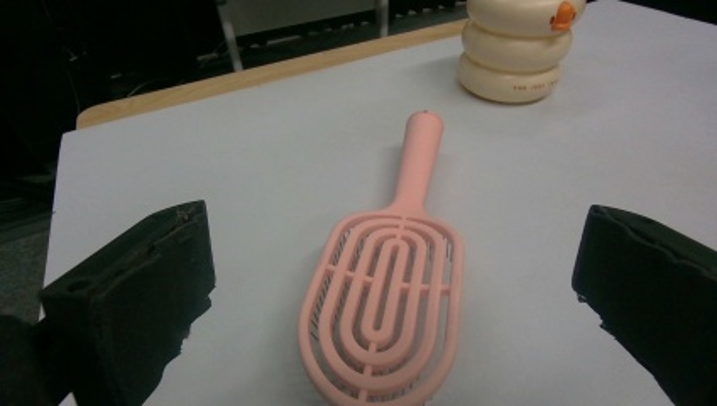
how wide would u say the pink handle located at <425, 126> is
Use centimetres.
Approximately 2.2 centimetres.
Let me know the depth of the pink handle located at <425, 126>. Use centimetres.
Roughly 28.3 centimetres.
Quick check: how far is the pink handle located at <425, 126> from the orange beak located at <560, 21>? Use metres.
0.154 metres or so.
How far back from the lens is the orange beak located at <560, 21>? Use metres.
About 0.308 metres.
